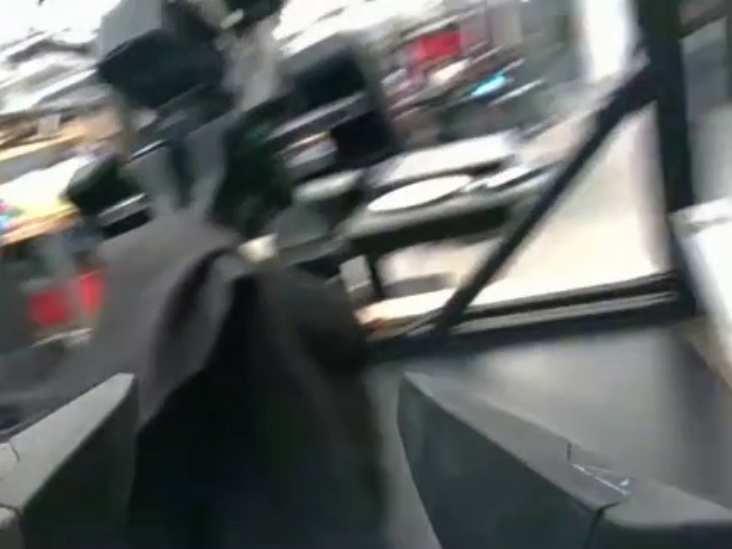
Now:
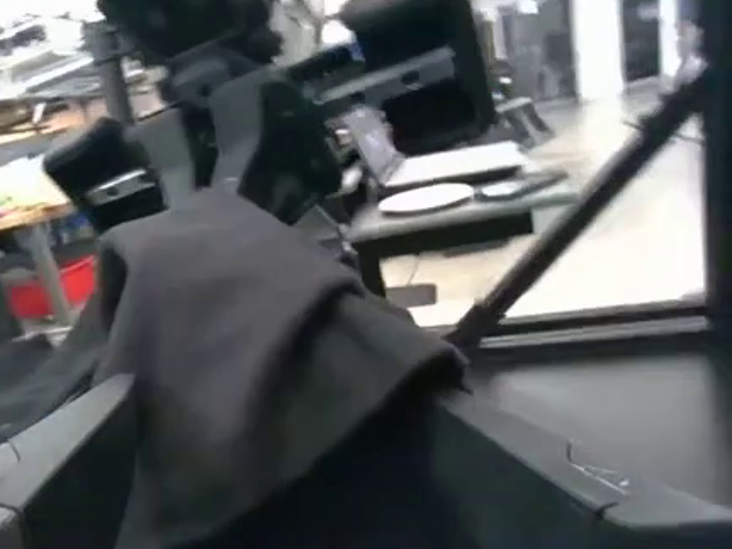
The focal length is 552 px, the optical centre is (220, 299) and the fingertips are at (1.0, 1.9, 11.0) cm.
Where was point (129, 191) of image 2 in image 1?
[131, 212]
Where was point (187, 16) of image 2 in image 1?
[165, 76]
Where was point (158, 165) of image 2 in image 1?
[151, 192]
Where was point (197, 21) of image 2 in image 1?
[174, 79]
